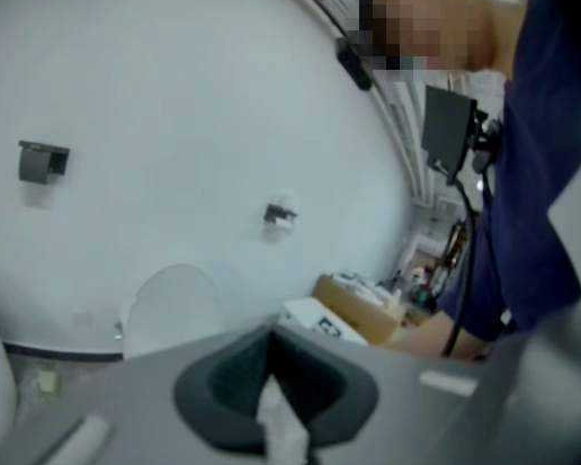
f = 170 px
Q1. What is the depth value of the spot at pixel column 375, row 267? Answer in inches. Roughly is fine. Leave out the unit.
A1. 117

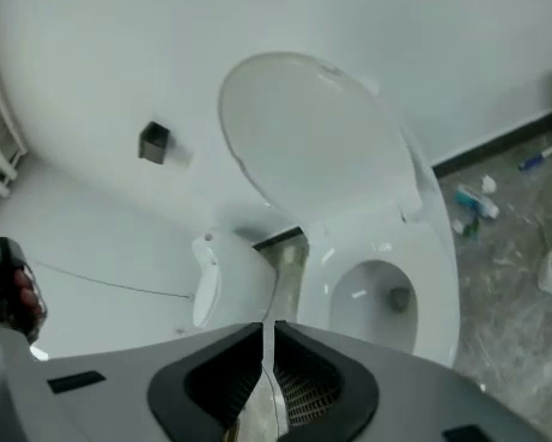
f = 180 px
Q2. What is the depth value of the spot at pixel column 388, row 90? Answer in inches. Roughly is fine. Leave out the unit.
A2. 18

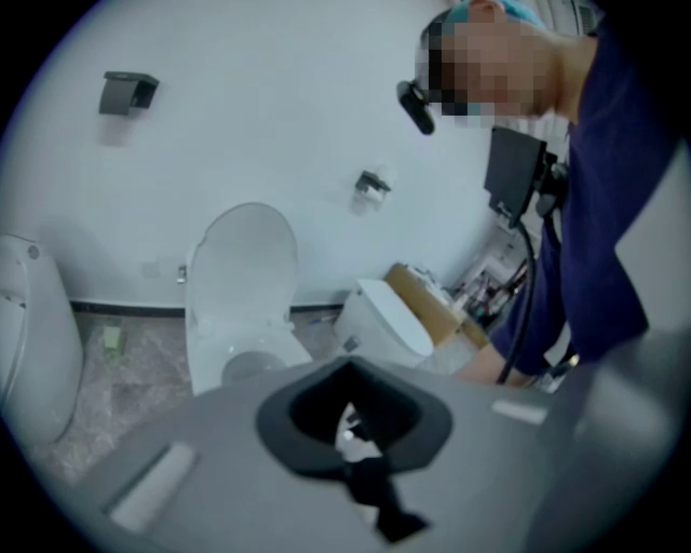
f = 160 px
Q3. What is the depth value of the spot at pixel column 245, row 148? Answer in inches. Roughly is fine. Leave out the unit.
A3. 18

